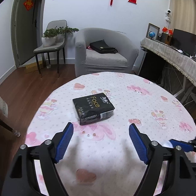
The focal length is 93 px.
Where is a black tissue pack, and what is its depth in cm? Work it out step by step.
Position in the image: (93, 108)
Endpoints: (76, 113), (111, 102)
Span in pixels = √((111 − 76)² + (113 − 102)²) = 37 px
Actual span ≈ 7.1 cm
Depth = focal length × actual span ÷ span in pixels = 93 × 7.1 ÷ 37 = 17.8 cm
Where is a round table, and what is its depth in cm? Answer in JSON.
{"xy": [154, 96], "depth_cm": 26.3}
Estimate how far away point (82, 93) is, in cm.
22.9
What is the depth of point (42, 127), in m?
0.148
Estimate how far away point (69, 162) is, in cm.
11.5
